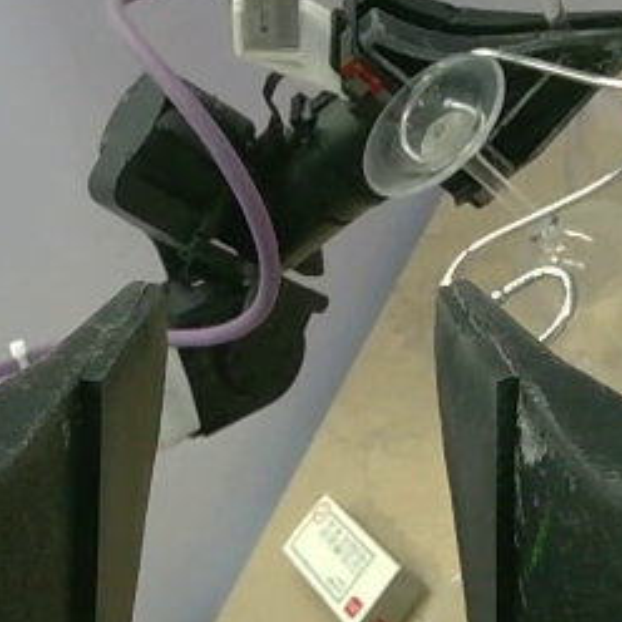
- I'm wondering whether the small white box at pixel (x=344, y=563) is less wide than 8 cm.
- Yes
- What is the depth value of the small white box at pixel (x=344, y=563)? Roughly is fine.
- 71 cm
